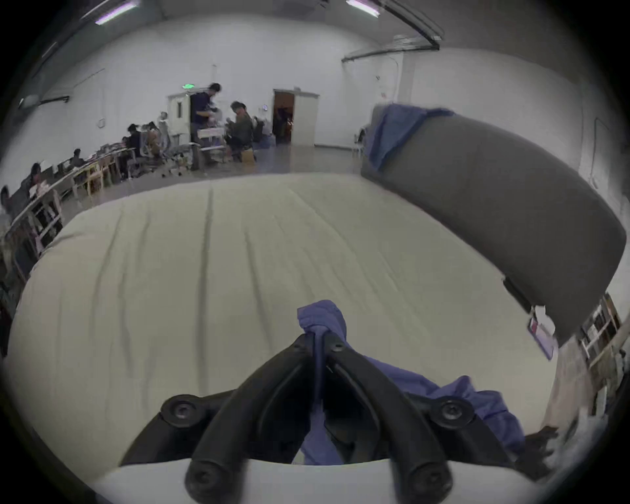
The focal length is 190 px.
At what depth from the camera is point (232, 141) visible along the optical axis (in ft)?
9.803

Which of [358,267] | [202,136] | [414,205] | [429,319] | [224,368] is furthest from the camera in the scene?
[202,136]

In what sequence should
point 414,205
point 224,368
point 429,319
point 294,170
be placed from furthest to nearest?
point 294,170 > point 414,205 > point 429,319 > point 224,368

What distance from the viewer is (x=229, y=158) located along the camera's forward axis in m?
3.215

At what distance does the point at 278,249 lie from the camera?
440 millimetres

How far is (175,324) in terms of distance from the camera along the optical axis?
246 mm

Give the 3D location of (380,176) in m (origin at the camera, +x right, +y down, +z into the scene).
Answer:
(0.383, -0.452, 1.002)

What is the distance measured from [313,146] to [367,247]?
7.169m

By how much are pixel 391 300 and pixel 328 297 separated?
13.4 centimetres

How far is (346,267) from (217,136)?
3.435 meters

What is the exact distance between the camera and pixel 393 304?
1.147 feet

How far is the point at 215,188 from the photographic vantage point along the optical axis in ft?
2.385

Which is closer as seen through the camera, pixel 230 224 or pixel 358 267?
pixel 358 267

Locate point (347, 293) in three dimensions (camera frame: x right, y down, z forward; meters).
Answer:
(0.064, 0.080, 0.362)

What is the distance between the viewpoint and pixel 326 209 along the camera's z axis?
0.655 meters

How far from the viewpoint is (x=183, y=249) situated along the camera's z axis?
0.391 metres

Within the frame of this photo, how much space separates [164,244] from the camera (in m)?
0.395

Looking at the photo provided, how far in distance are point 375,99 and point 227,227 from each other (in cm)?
869.2

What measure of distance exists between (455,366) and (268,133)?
20.489ft

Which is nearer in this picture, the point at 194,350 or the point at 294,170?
the point at 194,350

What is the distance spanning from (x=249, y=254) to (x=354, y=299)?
253 mm

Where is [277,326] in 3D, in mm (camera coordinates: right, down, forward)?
(-62, 121, 285)

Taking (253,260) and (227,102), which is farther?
(227,102)
